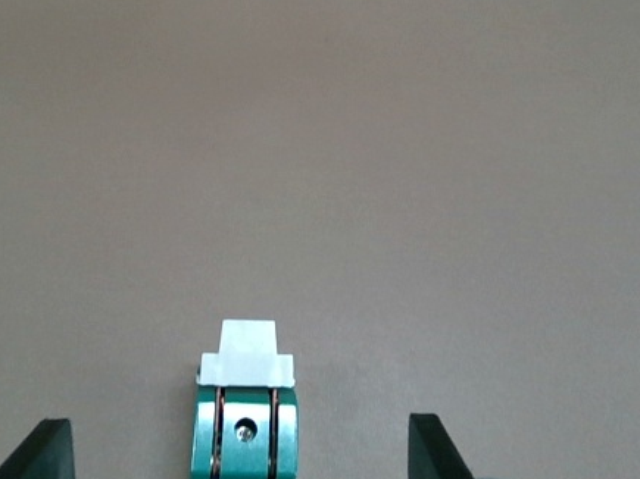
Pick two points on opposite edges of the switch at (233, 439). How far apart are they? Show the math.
Actual size ≈ 4.0 cm
Endpoints: (192, 438), (297, 442)
Apparent size = √((297 − 192)² + (442 − 438)²) = 105 px
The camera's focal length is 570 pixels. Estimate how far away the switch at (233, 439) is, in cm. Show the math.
Distance = focal length × actual size / apparent size = 570 × 4.0 / 105 = 21.7 cm
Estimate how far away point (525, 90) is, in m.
0.38
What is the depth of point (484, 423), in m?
0.27
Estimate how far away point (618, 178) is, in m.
0.35
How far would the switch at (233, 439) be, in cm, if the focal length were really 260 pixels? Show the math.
Distance = focal length × actual size / apparent size = 260 × 4.0 / 105 = 9.9 cm
